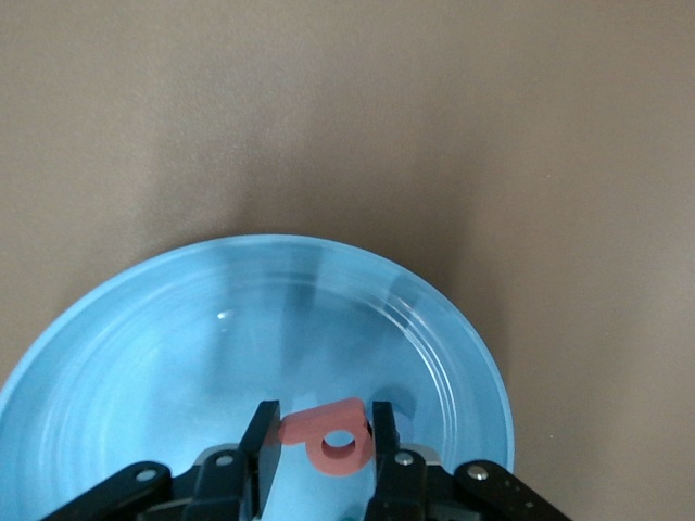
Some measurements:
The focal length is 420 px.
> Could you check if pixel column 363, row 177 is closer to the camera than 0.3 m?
yep
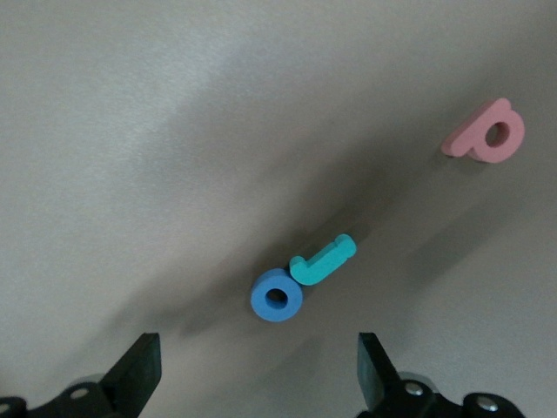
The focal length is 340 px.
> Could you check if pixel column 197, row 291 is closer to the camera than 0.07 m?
nope
